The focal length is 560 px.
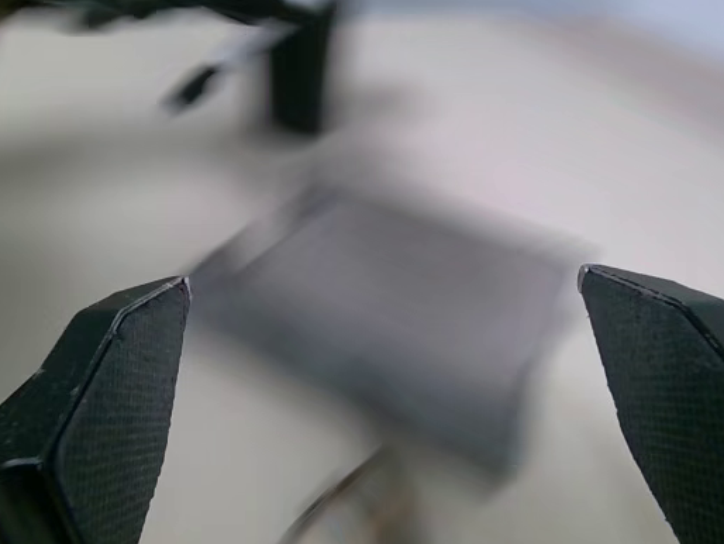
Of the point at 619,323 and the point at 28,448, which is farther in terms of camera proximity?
the point at 619,323

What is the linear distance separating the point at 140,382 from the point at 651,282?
77 millimetres

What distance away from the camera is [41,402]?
0.194 ft

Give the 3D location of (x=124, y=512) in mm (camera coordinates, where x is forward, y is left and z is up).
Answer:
(69, 30, -31)

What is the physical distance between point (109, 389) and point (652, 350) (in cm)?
7.4

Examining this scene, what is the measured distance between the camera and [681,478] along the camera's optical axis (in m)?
0.07

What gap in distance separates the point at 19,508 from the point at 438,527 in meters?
0.15

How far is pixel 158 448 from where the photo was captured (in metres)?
0.08

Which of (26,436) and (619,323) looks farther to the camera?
(619,323)

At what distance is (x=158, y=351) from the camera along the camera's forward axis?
3.27 inches

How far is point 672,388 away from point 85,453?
75 millimetres

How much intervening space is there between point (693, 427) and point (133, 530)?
2.90 inches

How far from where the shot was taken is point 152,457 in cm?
8.0

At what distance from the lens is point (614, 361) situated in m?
0.09

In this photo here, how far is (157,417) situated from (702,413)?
0.07 meters

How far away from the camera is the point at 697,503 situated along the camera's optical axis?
72mm

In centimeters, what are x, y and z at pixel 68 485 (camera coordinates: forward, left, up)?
(5.7, 3.1, -2.3)

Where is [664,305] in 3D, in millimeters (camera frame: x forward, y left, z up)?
(79, -42, -5)

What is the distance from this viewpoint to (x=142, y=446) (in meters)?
0.08

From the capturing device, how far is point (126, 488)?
7.0cm
